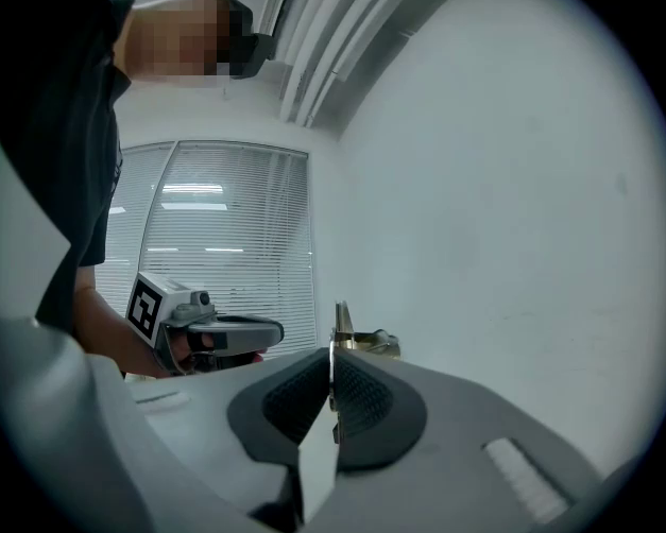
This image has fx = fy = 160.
Along the camera's viewing axis, pixel (222, 297) is 76.8 cm out.
The estimated depth of pixel (248, 260) from the camera is 86.1 cm.
Weighing pixel (477, 276) against pixel (318, 237) for camera distance, the nearer is pixel (477, 276).
In this image, the depth of pixel (340, 182) is roughly 125.0 cm.
Measured from the camera, pixel (257, 243) is 90.0 cm away.
